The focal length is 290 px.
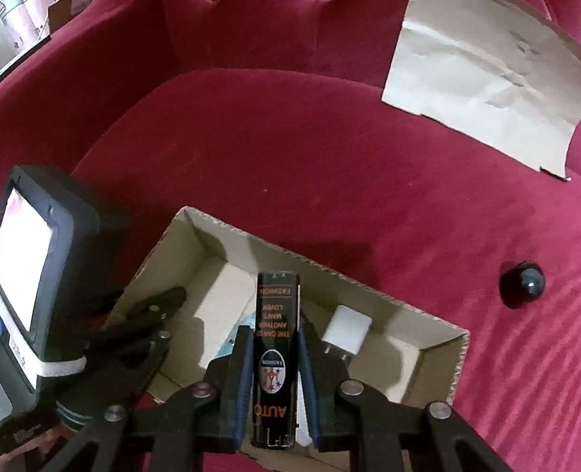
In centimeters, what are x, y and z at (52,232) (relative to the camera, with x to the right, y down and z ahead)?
(-8.1, -0.3, 7.5)

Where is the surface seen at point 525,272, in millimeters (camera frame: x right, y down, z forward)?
(205, 26, 190)

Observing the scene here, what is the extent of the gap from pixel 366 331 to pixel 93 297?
0.172m

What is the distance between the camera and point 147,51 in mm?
385

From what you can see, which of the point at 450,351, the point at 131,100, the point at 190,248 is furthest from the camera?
the point at 131,100

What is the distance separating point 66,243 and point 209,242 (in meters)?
0.155

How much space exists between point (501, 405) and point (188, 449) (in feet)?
0.864

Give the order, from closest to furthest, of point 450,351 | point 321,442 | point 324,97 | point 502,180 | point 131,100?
point 321,442
point 450,351
point 502,180
point 324,97
point 131,100

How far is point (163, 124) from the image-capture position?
0.356m

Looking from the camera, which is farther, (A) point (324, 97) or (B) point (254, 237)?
(A) point (324, 97)

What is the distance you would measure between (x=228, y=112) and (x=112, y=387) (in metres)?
0.344

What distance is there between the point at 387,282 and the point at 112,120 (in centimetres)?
45.4

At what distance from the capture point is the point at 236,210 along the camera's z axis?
27.5cm

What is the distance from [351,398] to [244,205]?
8.96 inches

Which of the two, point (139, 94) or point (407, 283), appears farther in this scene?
point (139, 94)

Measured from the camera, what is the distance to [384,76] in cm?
36.4

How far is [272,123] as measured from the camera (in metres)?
0.334

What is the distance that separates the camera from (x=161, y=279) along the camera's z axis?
20.0 centimetres

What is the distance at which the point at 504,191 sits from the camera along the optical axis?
0.271 meters

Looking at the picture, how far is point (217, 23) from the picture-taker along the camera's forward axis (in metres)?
0.379

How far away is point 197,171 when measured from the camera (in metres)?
0.305

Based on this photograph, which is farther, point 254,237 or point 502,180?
point 502,180

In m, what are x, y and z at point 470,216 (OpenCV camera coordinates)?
(0.186, -0.023, 0.258)
